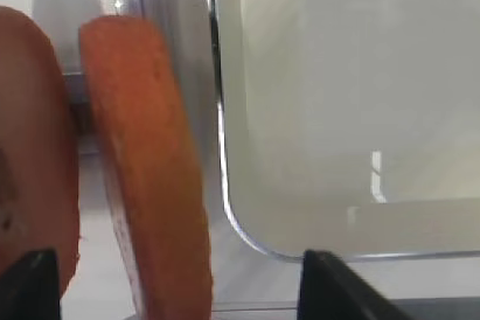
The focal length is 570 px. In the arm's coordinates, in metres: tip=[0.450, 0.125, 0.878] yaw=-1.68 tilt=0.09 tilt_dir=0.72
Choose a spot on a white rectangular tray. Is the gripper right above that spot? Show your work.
White rectangular tray: pixel (235, 179)
Spot straight below the gripper: (181, 256)
Gap right in the picture ≈ 0.016 m
Gap up in the picture ≈ -0.018 m (measured parallel to the ground, though from here the point appears above the landing spot)
Picture right, in the arm's axes = (cos(yaw), sin(yaw)) = (cos(-1.68), sin(-1.68)) = (-0.109, -0.994)
Picture up, in the arm's axes = (-sin(yaw), cos(yaw)) = (0.994, -0.109)
Move = gap right × picture right + gap up × picture up = 0.016 × (-0.109, -0.994) + (-0.018) × (0.994, -0.109) = (-0.020, -0.014) m
Goal = tip + move = (0.450, 0.125) + (-0.020, -0.014) = (0.430, 0.111) m
Distance to move = √((-0.020)² + (-0.014)²) = 0.024 m
Lined up (within 0.02 m)? 0.024 ≥ 0.02, so no
